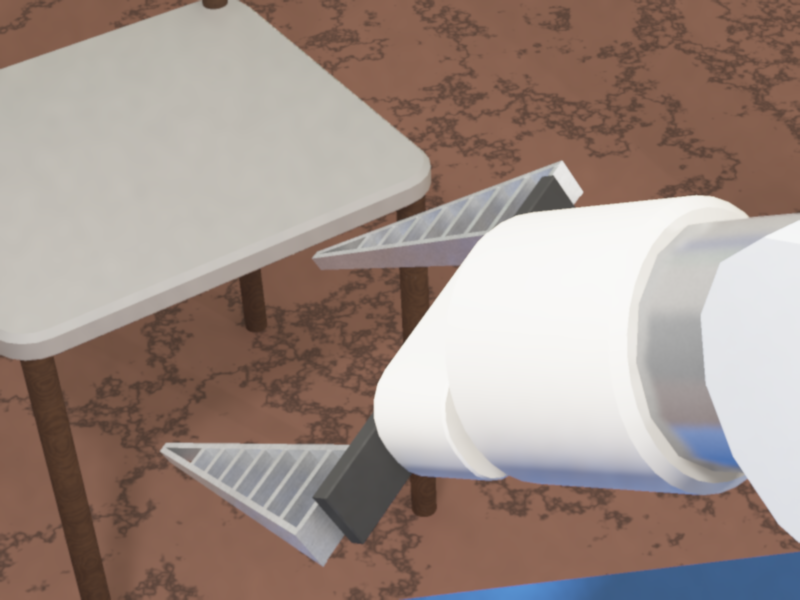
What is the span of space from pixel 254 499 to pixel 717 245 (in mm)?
161

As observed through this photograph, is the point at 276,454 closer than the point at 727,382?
No

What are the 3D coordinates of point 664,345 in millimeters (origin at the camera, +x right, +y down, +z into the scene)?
(61, 10, 376)

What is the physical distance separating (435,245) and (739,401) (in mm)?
179

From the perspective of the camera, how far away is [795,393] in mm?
339

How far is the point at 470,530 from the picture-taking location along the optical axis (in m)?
1.781

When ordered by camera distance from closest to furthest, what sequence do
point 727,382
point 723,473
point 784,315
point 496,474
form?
point 784,315
point 727,382
point 723,473
point 496,474

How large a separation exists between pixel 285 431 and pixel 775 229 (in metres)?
1.565

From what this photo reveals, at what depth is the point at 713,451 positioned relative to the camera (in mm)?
380

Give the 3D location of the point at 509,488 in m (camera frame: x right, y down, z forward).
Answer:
(0.122, 0.211, 1.827)

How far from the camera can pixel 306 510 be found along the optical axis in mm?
451

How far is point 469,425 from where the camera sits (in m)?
0.423

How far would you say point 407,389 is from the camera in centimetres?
43.7

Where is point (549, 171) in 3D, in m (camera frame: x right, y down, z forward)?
(0.047, -0.040, 0.510)

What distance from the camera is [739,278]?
1.117ft

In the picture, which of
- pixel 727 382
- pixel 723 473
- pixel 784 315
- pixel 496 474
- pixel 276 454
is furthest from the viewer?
pixel 276 454

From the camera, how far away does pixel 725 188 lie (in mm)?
2240

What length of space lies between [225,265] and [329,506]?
100.0 cm

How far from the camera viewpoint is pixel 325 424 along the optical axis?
191.7cm

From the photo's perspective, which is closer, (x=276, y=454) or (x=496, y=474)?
(x=496, y=474)

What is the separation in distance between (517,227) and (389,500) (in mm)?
84

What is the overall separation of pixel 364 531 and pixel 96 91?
1259mm
